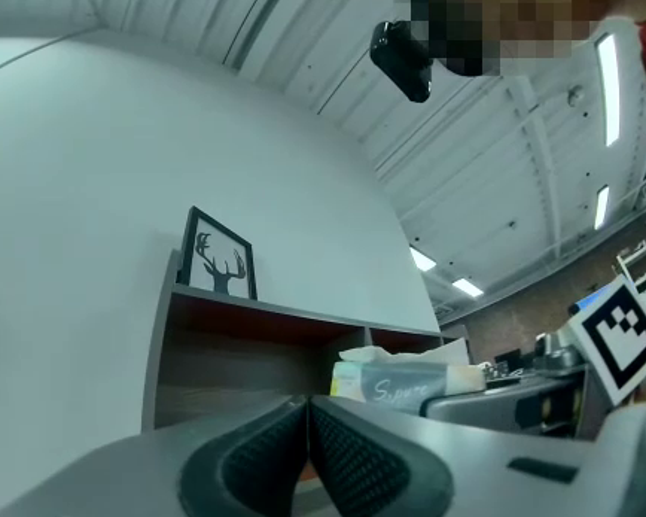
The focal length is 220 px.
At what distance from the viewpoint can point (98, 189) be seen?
324 mm

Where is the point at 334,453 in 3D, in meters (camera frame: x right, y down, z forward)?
(0.006, 0.081, 0.074)

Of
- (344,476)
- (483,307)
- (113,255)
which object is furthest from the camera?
(483,307)

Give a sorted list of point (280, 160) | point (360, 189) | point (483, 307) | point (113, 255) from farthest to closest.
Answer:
1. point (483, 307)
2. point (360, 189)
3. point (280, 160)
4. point (113, 255)

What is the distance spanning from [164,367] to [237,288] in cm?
17.4

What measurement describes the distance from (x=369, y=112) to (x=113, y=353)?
189.3 cm

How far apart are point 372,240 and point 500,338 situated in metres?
4.745

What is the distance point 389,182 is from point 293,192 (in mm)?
1579

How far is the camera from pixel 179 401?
246 millimetres

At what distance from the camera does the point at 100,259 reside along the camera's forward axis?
0.900 feet

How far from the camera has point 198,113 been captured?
2.175 feet

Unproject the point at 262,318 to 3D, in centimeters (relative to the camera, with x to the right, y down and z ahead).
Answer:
(-8.2, 8.1, 29.3)

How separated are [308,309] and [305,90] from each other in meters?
1.515

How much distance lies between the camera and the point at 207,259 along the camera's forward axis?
0.338 meters

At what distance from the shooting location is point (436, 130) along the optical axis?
166.5 centimetres

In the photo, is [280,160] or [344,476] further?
[280,160]

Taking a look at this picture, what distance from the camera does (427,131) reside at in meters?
1.673

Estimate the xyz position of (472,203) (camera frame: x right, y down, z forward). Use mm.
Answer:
(1705, -649, 2339)

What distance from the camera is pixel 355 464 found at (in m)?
0.062

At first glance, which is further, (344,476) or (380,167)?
(380,167)

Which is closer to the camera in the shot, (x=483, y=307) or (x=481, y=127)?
(x=481, y=127)

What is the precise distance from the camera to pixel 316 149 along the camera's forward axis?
1.072m

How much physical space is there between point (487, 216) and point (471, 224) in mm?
230
